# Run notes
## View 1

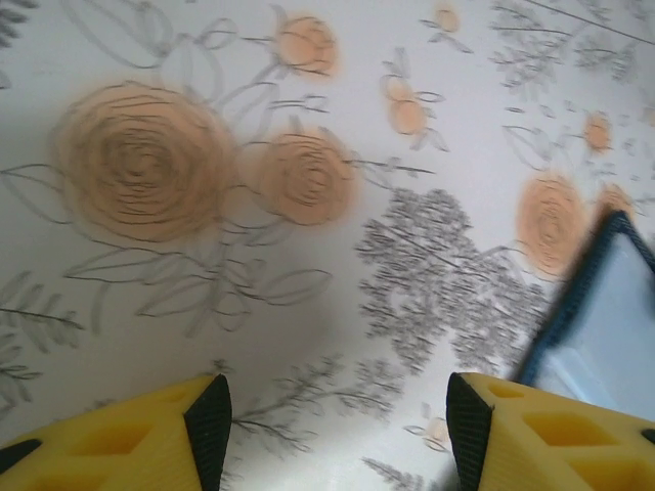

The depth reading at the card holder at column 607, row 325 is 6.7 inches.
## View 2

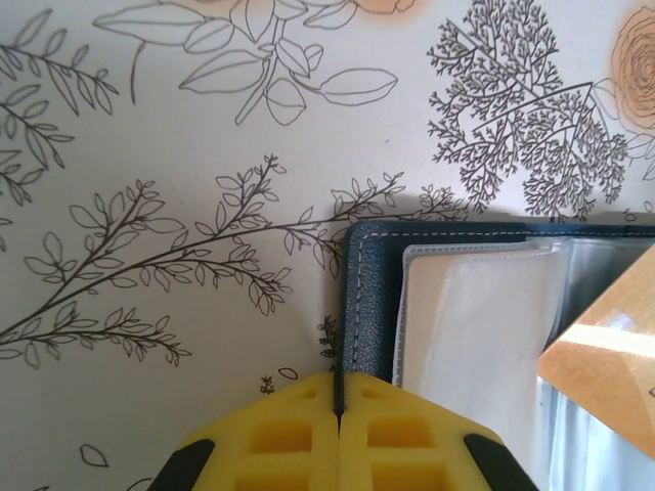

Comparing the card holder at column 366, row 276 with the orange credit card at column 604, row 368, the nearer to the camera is the card holder.
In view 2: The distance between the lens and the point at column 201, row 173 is 3.3 inches.
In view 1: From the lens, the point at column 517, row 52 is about 6.2 inches away.
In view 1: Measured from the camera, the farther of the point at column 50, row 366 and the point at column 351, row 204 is the point at column 351, row 204.
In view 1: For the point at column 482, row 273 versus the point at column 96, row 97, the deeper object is the point at column 482, row 273.
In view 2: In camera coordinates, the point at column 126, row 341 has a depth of 3.2 inches.
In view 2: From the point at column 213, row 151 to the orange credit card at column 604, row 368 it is 5.0 inches.
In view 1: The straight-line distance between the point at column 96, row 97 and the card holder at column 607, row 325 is 8.0 inches.
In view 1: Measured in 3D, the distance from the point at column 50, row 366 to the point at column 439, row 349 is 4.2 inches.
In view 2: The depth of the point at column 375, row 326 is 3.9 inches.
